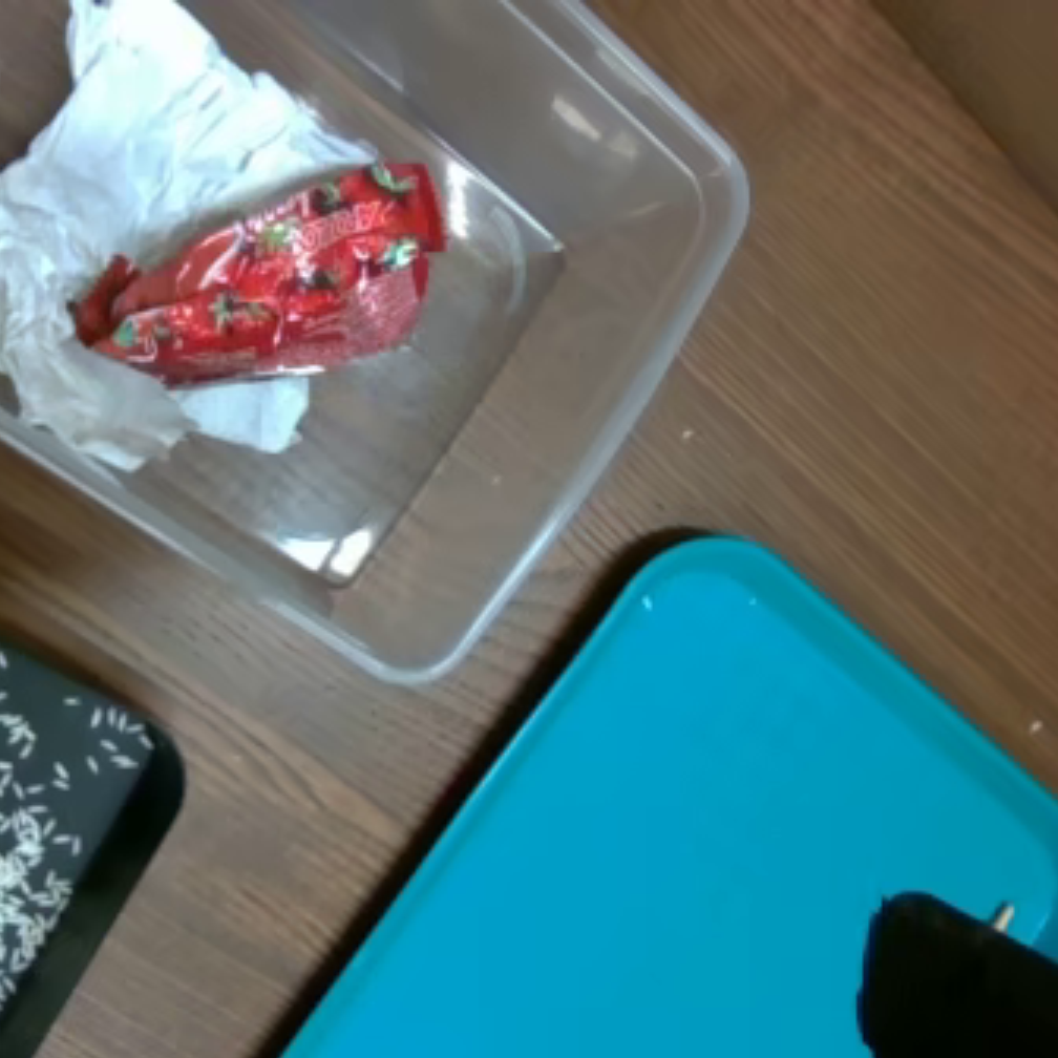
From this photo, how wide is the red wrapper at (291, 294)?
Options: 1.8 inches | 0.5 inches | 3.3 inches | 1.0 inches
1.8 inches
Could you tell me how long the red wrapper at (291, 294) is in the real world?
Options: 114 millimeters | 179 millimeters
114 millimeters
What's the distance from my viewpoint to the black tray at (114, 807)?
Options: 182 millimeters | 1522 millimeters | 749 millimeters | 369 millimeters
369 millimeters
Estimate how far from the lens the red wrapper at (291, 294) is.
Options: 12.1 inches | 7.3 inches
12.1 inches
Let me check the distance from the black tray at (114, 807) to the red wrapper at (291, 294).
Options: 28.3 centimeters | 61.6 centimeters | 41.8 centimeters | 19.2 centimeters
19.2 centimeters
